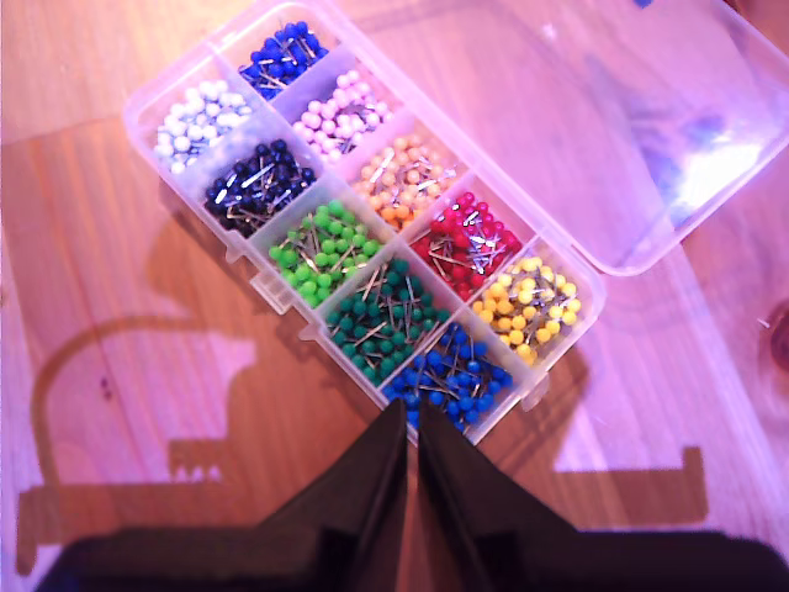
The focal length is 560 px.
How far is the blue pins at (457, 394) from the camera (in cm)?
14.8
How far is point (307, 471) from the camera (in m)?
0.148
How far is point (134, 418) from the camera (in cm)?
14.9
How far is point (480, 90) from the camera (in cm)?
17.5
